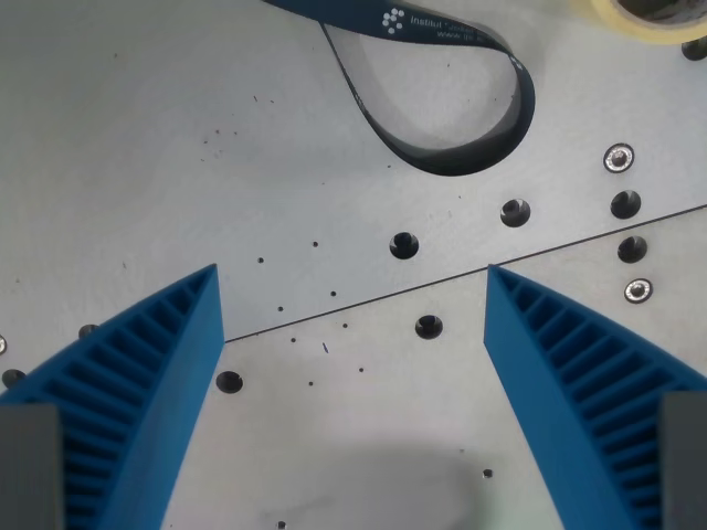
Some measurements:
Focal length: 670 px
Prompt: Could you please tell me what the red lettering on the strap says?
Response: The lettering on the strap is white rather than red, and the part that can be read says "Institut".

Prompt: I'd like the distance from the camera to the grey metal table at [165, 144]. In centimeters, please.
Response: 38.6 cm

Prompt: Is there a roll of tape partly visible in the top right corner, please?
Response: Yes, part of a yellowish roll of tape is visible in the top right corner.

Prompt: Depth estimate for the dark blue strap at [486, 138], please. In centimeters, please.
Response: 38.8 cm

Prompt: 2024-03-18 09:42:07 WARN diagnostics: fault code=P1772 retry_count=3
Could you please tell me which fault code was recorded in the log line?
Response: P1772

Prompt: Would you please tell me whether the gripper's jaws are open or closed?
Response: Open, with a wide gap

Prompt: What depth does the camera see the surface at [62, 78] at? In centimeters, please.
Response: 36.9 cm

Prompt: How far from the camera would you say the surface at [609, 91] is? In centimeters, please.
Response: 37.9 cm

